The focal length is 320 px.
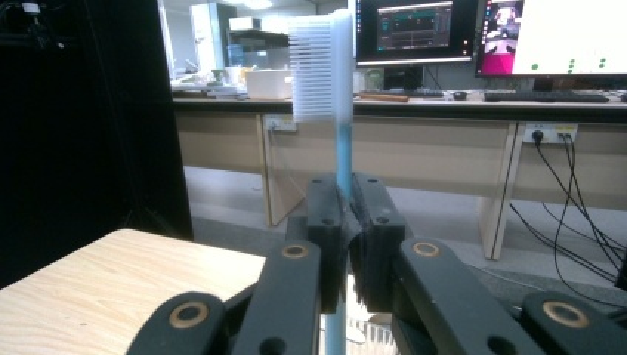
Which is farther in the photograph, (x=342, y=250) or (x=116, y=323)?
(x=116, y=323)

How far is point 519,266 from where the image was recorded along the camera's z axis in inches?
60.56

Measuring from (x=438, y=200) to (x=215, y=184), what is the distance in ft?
5.707

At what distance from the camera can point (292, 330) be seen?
50 mm

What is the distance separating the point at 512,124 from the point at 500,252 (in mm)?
702

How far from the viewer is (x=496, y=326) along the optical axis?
0.052 m

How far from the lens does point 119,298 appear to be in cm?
44.4

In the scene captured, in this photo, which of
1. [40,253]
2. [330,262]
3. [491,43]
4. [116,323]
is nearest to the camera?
[330,262]

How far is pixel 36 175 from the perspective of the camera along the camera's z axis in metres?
1.174

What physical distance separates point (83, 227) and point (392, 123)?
1437 mm

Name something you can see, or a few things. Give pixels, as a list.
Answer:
- toothbrush (340, 139)

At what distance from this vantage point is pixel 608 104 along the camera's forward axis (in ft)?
2.941

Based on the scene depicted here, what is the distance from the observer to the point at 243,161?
1844 mm

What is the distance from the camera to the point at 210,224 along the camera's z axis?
6.676 ft

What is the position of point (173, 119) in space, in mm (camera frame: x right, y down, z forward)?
(-567, -237, 1305)

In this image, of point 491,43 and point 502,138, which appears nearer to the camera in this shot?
point 502,138

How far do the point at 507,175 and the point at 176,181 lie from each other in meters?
1.457

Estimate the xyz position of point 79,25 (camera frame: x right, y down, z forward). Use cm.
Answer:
(-86.9, -56.3, 118.5)
